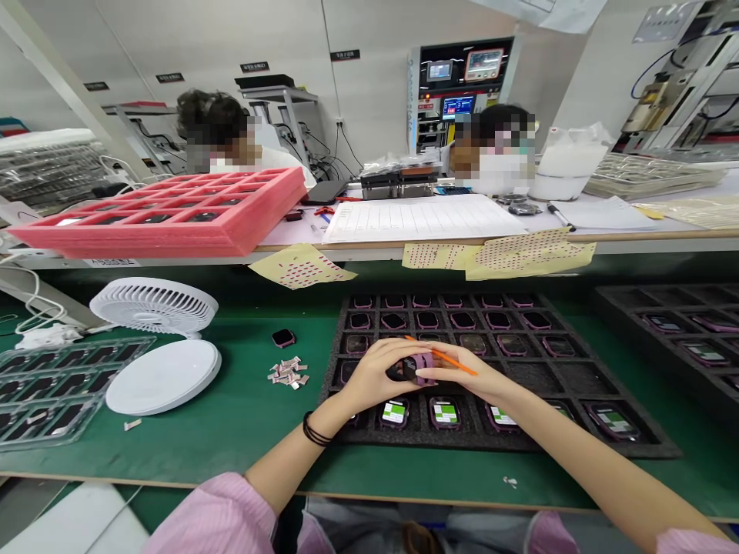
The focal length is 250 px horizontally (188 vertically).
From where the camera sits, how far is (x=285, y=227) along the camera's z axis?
17.94 inches

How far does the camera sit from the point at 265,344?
49.5cm

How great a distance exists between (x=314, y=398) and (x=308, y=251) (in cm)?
31.4

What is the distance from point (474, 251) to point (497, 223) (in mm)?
72

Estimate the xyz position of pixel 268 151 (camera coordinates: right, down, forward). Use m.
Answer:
(-0.429, -0.703, 1.041)

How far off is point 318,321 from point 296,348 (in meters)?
0.088

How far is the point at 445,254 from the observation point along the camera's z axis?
0.391m

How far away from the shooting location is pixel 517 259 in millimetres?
391

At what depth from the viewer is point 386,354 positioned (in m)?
0.315

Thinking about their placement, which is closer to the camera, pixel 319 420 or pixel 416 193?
pixel 319 420

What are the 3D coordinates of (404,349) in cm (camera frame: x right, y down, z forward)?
(4.6, 12.6, 31.9)

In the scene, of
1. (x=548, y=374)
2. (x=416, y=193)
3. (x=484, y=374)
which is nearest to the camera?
(x=484, y=374)

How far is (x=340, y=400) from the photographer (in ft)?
0.994

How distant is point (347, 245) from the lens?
38.3 centimetres

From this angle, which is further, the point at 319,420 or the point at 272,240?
the point at 272,240

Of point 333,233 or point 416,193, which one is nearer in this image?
point 333,233

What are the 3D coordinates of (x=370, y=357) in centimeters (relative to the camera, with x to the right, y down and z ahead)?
(0.1, 14.0, 31.9)

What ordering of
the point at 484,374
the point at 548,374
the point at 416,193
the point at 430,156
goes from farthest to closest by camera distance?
the point at 416,193 → the point at 430,156 → the point at 548,374 → the point at 484,374

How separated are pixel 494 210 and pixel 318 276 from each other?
35.2 centimetres

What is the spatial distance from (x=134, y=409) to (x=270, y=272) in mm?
348

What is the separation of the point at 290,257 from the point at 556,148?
517 mm

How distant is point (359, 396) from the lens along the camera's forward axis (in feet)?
0.988

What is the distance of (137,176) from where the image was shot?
0.620 metres
